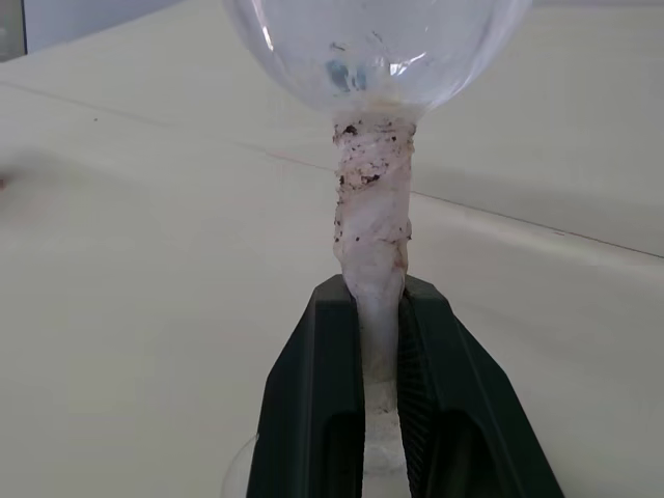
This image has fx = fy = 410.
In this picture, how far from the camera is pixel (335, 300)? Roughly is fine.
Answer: 3 inches
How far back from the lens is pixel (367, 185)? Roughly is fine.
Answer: 3 inches
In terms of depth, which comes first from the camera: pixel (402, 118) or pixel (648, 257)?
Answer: Pixel (402, 118)
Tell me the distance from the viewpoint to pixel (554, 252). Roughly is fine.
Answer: 7 inches
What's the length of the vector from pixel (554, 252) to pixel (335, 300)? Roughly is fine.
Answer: 5 inches
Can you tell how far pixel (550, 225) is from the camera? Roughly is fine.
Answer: 7 inches
